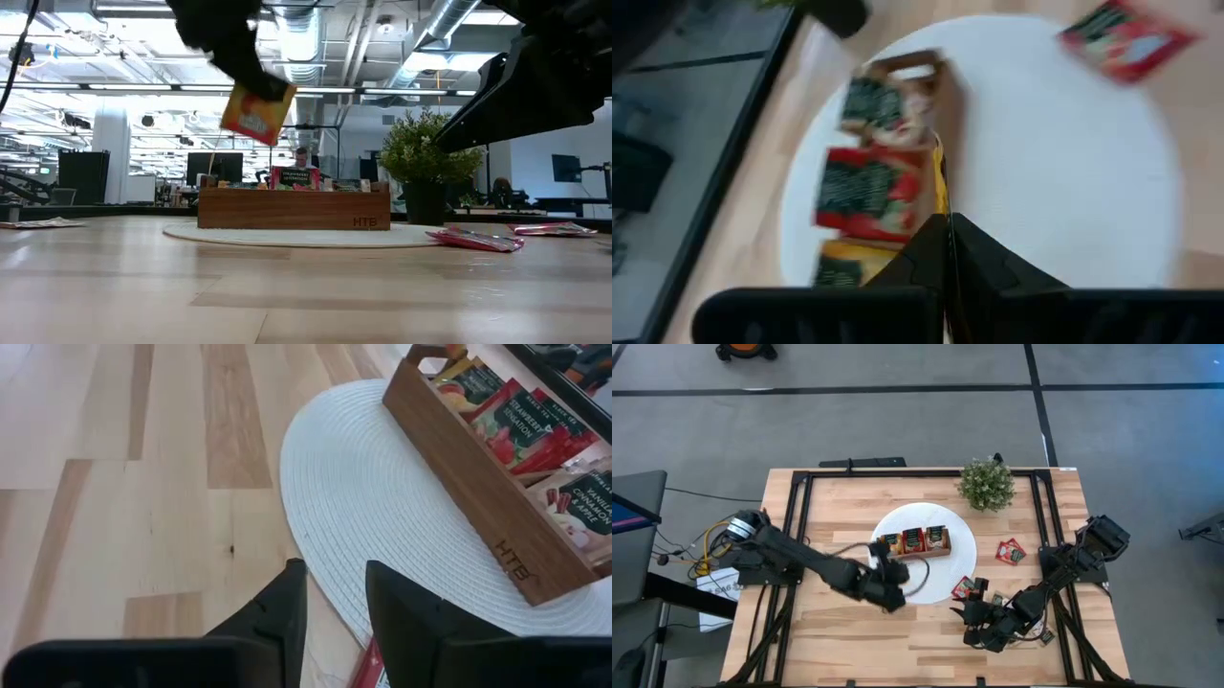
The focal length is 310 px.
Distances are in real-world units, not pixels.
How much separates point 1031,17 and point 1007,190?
0.176 meters

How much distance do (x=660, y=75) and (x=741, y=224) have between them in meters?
3.675

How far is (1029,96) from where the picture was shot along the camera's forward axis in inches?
10.76

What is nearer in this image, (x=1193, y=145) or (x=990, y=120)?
(x=1193, y=145)

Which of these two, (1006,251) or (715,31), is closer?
(1006,251)

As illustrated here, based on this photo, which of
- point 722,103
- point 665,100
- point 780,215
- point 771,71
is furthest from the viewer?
point 665,100

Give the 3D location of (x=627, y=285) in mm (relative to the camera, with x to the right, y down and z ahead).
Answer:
(-1912, 729, 2006)

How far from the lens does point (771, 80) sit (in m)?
0.482

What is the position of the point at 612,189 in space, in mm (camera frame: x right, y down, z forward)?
(-2128, 104, 2120)

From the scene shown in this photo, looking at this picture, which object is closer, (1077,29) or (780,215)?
(1077,29)

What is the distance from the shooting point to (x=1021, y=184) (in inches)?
9.91

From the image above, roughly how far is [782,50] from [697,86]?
108.46 inches

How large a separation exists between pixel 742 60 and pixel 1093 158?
2827 millimetres

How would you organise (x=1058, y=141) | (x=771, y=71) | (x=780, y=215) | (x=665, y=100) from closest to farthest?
(x=1058, y=141) → (x=780, y=215) → (x=771, y=71) → (x=665, y=100)

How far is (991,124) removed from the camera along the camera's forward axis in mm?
281

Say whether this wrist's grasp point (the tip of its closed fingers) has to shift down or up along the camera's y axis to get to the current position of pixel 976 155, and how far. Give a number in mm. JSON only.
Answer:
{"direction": "up", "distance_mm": 36}

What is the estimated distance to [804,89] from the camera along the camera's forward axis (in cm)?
43.4

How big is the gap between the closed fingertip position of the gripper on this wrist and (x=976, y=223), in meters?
0.154

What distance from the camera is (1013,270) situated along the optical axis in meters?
0.065

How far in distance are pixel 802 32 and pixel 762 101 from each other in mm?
130

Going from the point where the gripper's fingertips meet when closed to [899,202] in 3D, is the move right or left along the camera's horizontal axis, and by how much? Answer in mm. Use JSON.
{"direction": "left", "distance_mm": 27}

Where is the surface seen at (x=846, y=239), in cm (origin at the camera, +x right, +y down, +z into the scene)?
(-5.7, 5.0, 24.1)

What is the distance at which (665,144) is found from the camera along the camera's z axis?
8.153ft

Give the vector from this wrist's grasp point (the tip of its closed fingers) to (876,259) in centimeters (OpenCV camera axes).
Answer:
(-4.4, 4.7, 13.0)

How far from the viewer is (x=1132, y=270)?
201 millimetres

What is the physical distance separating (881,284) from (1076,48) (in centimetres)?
27.5

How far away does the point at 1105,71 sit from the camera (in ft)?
0.803
